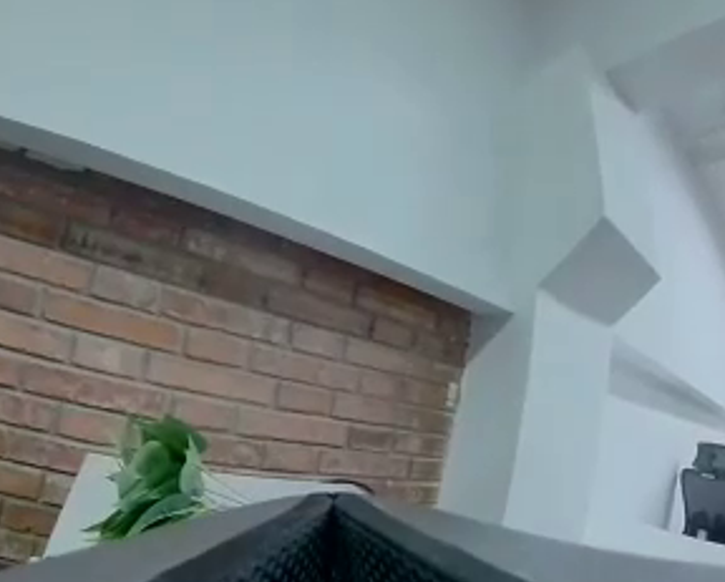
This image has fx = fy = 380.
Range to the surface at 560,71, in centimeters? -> 91.8 cm
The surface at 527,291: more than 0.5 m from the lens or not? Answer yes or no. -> yes
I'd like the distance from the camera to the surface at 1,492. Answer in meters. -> 0.396 m
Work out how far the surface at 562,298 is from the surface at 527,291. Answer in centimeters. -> 11.3 cm
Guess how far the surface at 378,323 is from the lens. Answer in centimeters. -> 80.7 cm
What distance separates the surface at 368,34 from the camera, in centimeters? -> 73.2 cm
